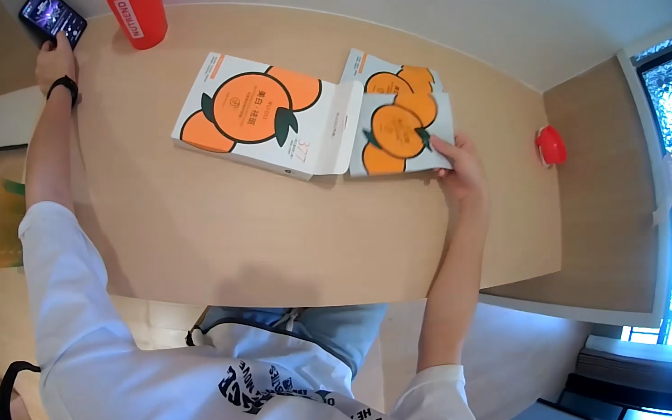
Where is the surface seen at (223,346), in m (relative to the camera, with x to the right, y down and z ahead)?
(-0.203, 0.251, 0.438)

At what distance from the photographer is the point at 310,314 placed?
0.583 m

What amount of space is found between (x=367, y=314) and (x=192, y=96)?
0.543m

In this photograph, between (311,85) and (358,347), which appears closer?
(311,85)

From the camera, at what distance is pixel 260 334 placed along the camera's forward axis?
496 millimetres

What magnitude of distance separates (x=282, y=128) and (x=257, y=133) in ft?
0.111

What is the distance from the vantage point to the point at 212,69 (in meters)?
0.323

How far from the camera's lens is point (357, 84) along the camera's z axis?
34.9 centimetres

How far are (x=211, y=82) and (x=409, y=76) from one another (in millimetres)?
327

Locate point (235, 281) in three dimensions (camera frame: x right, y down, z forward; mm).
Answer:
(-130, 93, 339)

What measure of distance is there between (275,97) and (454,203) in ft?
1.040

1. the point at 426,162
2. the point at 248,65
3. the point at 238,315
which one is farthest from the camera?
the point at 238,315

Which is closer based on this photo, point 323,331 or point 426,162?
point 426,162

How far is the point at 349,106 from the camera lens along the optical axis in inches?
13.60

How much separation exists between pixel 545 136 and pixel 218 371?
81.2 cm

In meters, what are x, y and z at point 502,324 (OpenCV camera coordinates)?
(1.160, 0.792, 1.568)

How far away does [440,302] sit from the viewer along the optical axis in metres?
0.381

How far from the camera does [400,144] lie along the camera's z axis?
38.6cm

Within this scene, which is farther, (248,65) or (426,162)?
(426,162)

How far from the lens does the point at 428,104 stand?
0.429 metres

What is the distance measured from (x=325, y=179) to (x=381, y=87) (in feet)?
0.607

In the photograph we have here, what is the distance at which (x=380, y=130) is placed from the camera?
38.3cm

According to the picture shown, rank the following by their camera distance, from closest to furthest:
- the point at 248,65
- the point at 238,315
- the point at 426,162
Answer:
the point at 248,65 < the point at 426,162 < the point at 238,315
